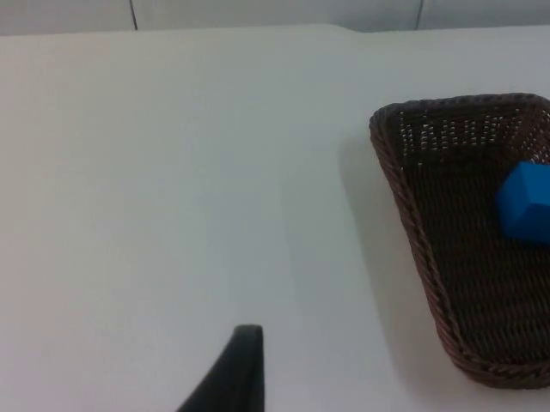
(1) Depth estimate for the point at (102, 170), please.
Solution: About 54.7 cm.
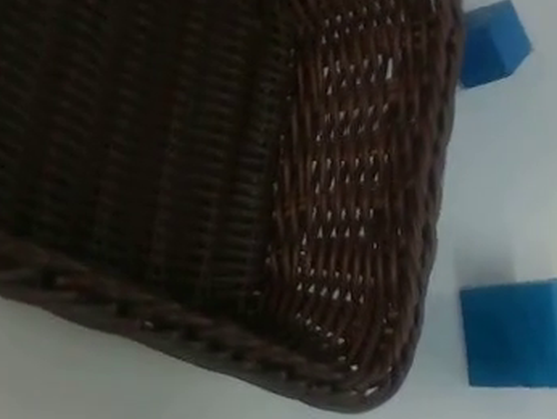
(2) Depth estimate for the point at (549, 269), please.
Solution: About 55.5 cm.
